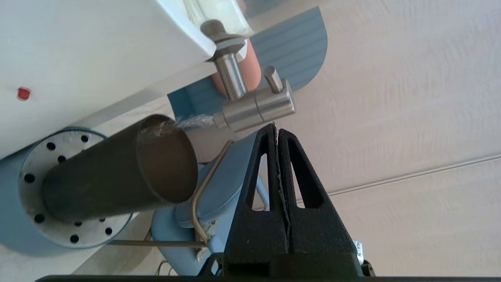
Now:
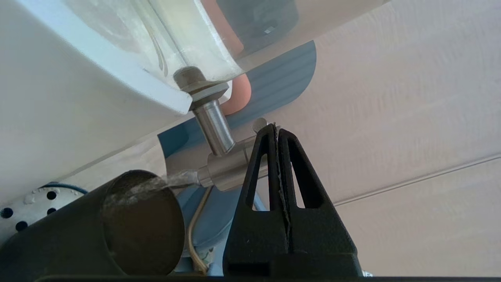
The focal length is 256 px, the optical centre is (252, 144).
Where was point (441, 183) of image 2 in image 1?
[441, 179]
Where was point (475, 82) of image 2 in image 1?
[484, 80]
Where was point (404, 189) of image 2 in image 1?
[404, 182]
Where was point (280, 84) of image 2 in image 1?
[290, 71]
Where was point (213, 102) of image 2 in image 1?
[231, 54]
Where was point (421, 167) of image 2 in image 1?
[423, 161]
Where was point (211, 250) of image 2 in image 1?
[213, 222]
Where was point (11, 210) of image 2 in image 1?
[53, 145]
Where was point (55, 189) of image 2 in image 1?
[88, 134]
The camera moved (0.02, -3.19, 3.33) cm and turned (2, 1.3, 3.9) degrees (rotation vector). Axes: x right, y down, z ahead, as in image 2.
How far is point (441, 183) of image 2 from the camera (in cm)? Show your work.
Same point in image 1: (441, 179)
Lens distortion: small
Corrected for the turn = (441, 179) rotated by (-2, -1.3, -3.9) degrees = (435, 175)
Parallax in y = 175 − 183 = -8 px, too small to triangulate
Estimated depth ≈ 103.3 cm
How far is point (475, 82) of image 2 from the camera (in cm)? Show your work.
Same point in image 1: (484, 80)
Lens distortion: small
Corrected for the turn = (484, 80) rotated by (-2, -1.3, -3.9) degrees = (467, 76)
Parallax in x = 467 − 475 = -8 px, too small to triangulate
Estimated depth ≈ 89.0 cm
